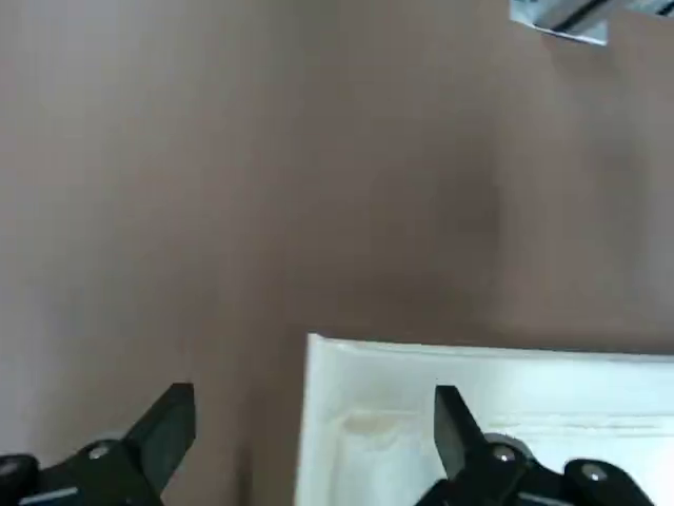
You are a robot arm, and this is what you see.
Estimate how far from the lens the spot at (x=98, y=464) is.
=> 92 millimeters.
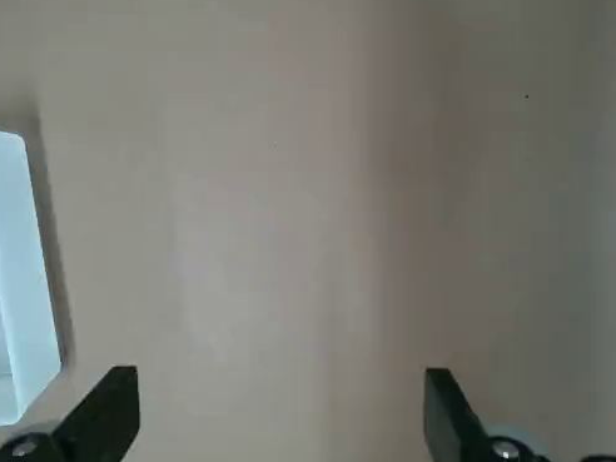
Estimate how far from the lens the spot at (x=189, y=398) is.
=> 619 millimeters.
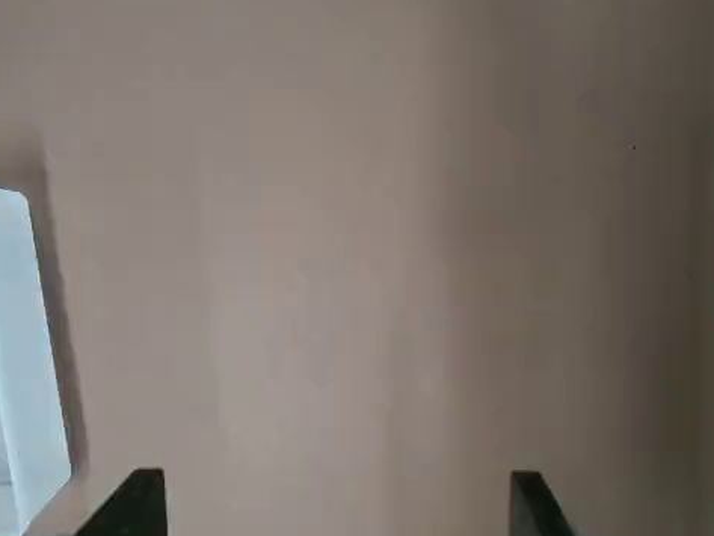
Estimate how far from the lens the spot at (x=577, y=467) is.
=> 587 millimeters.
